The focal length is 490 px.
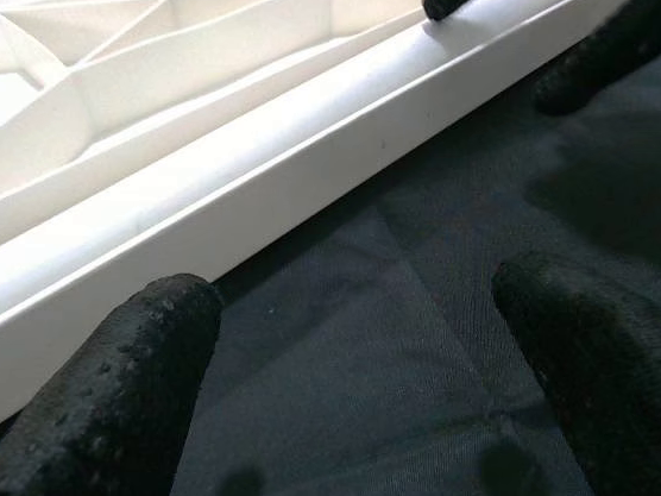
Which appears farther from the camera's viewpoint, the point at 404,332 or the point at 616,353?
the point at 404,332

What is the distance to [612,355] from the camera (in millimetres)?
68

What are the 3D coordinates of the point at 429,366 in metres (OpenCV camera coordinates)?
(0.031, 0.037, 0.152)

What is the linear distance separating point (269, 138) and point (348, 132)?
0.102 ft

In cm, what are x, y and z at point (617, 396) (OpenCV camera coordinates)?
(4.0, 2.1, 6.6)

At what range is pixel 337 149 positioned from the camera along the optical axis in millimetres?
190

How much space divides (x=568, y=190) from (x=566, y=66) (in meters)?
0.056

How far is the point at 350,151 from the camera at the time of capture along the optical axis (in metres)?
0.192

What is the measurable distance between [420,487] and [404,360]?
38 mm

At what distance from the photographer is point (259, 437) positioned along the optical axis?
0.458ft

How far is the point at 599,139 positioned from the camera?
0.233 m

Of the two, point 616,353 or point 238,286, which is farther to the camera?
point 238,286

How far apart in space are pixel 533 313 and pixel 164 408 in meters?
0.065

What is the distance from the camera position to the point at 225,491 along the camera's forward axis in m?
0.131

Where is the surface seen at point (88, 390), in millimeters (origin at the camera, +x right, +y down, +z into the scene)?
(-31, 18, 61)

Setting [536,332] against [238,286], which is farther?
[238,286]

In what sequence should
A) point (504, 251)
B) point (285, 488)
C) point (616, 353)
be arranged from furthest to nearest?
point (504, 251) → point (285, 488) → point (616, 353)

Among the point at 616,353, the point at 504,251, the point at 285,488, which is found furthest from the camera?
the point at 504,251

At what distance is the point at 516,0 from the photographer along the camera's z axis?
0.224 meters

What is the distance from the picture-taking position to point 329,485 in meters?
0.129

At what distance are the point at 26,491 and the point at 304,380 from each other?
105 millimetres

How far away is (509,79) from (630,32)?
0.074 m

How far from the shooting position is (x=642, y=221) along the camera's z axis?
0.197 m
